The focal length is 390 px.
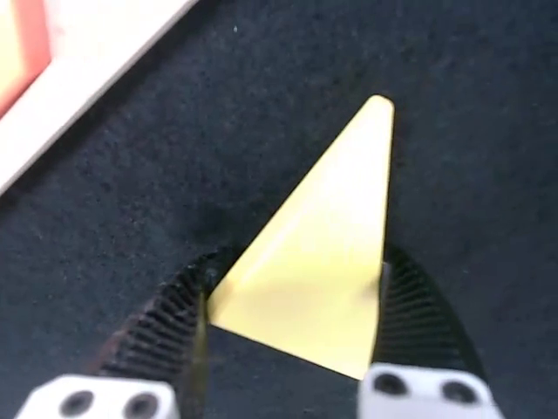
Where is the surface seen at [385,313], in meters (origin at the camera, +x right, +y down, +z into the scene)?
(0.027, 0.026, 0.095)

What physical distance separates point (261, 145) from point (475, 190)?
56 millimetres

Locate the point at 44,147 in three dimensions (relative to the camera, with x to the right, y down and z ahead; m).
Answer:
(-0.058, -0.014, 0.101)

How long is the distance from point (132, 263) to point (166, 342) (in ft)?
0.141

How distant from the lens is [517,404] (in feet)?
0.479

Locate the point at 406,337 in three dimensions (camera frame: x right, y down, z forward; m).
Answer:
(0.029, 0.029, 0.087)

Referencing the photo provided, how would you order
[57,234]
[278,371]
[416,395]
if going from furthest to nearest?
[278,371] → [57,234] → [416,395]

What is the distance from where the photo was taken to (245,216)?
112mm

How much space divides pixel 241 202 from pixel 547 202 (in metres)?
0.080

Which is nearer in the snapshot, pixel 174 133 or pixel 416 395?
pixel 416 395

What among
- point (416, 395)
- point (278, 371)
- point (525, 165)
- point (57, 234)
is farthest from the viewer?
point (278, 371)

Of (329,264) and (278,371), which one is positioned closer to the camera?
(329,264)

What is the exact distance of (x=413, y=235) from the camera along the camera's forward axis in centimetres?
11.1

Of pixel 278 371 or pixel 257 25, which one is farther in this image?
pixel 278 371

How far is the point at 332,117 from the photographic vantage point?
9.6 cm

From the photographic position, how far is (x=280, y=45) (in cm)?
8.8

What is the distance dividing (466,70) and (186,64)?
6.3 centimetres

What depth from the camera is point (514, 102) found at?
0.297 feet

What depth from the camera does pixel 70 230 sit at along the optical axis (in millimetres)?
120

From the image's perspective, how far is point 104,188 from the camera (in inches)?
4.40

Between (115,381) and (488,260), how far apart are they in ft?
0.330

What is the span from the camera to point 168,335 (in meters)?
0.091
